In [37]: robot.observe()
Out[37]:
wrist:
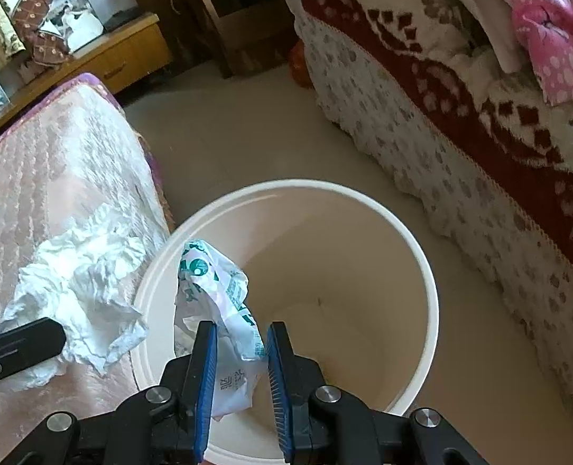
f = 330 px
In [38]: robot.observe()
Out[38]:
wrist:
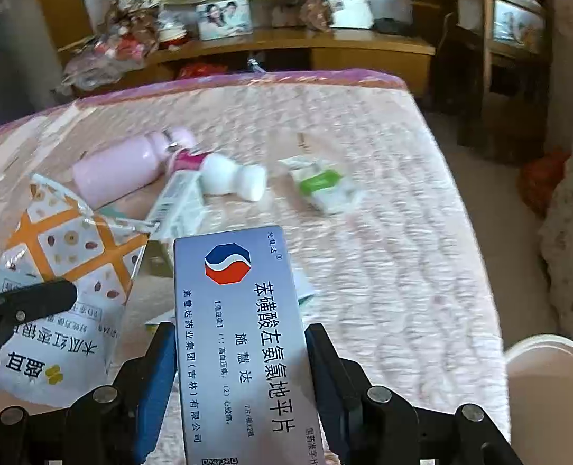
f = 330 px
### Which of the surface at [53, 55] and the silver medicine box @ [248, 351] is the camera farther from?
The surface at [53, 55] is more distant.

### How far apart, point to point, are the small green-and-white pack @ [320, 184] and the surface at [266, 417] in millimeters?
Looks like 277 millimeters.

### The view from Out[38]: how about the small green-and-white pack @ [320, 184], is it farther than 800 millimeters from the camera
No

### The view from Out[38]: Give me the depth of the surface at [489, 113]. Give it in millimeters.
It's roughly 1069 millimeters from the lens.

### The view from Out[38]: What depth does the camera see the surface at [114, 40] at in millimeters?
1224 millimeters.

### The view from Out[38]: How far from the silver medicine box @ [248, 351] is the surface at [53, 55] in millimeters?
Just about 2201 millimeters.

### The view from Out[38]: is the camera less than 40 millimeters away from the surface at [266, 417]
No

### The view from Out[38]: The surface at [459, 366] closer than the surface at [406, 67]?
Yes

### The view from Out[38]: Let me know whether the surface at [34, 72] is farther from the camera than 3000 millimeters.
No

